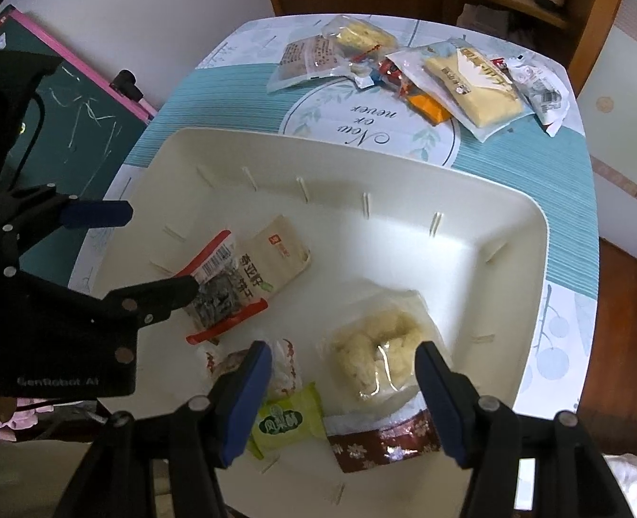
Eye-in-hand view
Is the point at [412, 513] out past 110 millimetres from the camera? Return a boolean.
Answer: true
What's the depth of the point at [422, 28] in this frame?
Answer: 358 millimetres
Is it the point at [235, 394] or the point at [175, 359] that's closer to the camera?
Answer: the point at [235, 394]
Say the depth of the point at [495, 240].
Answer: 194 millimetres
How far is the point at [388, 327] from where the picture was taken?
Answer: 200 millimetres
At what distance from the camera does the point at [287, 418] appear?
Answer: 197 millimetres
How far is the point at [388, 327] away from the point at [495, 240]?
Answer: 109 millimetres
